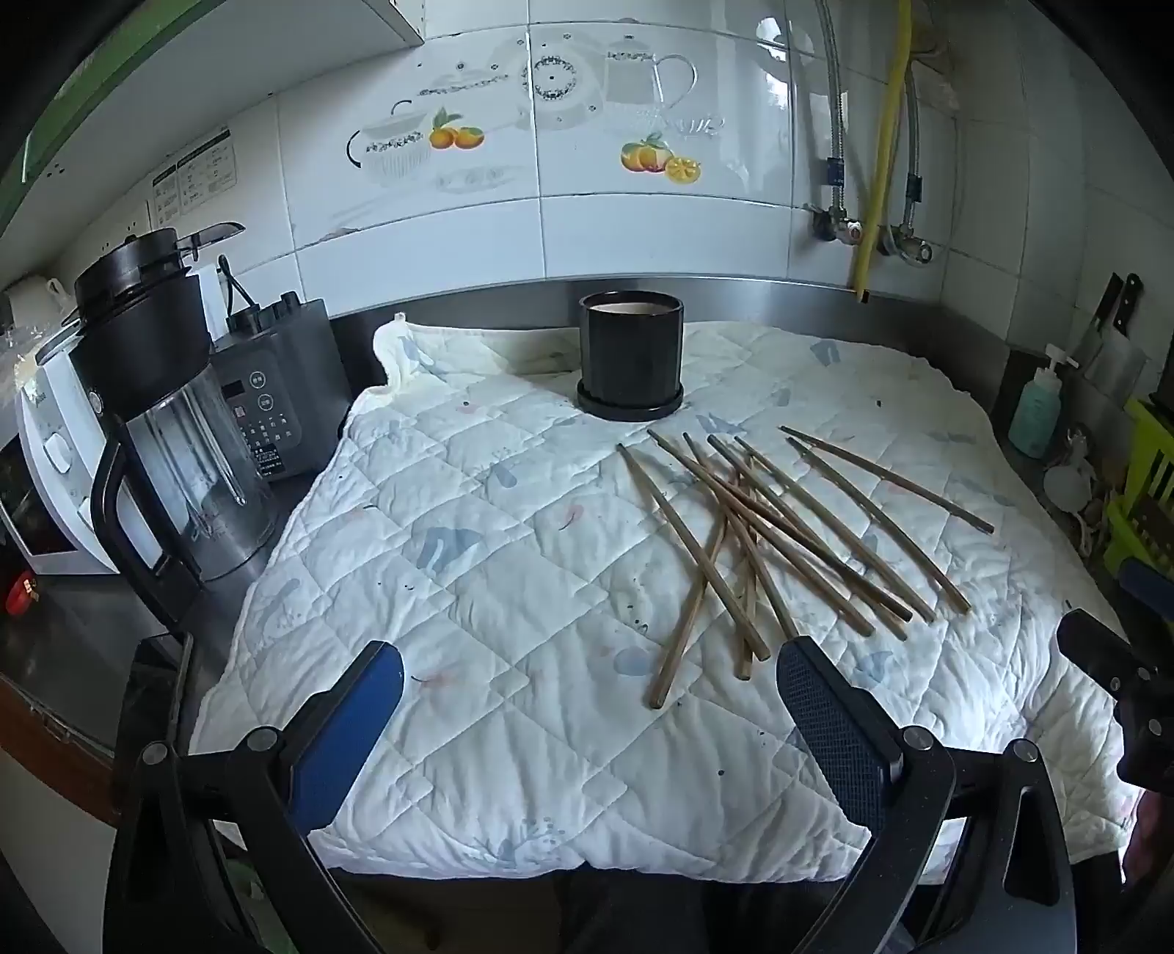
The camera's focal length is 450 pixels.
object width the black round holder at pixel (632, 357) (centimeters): 10
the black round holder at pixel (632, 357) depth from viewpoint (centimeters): 41
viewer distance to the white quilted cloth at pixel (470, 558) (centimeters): 30
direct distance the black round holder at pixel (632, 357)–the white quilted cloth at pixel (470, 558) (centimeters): 24
